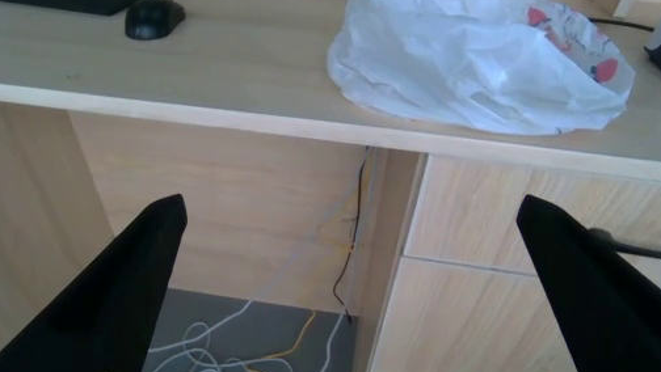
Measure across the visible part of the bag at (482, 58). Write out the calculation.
Actual span ≈ 28.6 cm
Edge pixels: (328, 58), (623, 58)
Span in the image = 623 − 328 = 295 px
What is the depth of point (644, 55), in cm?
52.9
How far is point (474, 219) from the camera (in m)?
0.419
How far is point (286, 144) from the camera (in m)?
0.951
